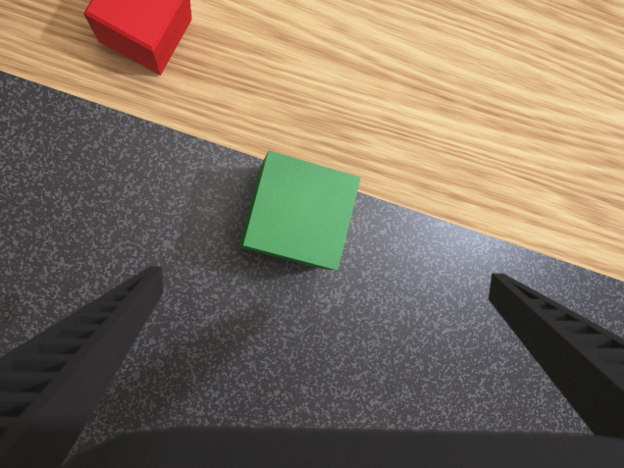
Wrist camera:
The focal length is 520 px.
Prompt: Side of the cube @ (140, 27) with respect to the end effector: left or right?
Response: Left.

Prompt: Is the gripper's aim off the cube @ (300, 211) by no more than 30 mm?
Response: Yes.

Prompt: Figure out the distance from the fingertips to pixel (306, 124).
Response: Approx. 117 mm.

